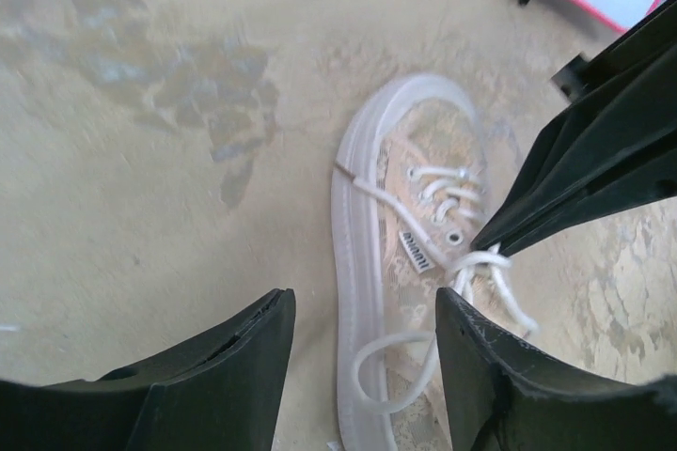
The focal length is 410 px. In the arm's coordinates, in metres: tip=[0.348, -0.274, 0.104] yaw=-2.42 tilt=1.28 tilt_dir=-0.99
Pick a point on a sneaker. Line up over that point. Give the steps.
Sneaker: pixel (410, 216)
Going straight down, the gripper lands at: (301, 333)
Error right in the image ≈ 0.036 m
Error up in the image ≈ 0.052 m
Image right, in the arm's axes = (cos(yaw), sin(yaw)) = (cos(-2.42), sin(-2.42)) = (-0.751, -0.661)
Image up, in the arm's axes = (-sin(yaw), cos(yaw)) = (0.661, -0.751)
Move = error right × image right + error up × image up = 0.036 × (-0.751, -0.661) + 0.052 × (0.661, -0.751) = (0.007, -0.063) m
Goal = tip + move = (0.348, -0.274) + (0.007, -0.063) = (0.355, -0.337) m
Distance to move = √(0.007² + (-0.063)²) = 0.063 m
Lined up before moving (within 0.02 m)? 0.063 ≥ 0.02, so no
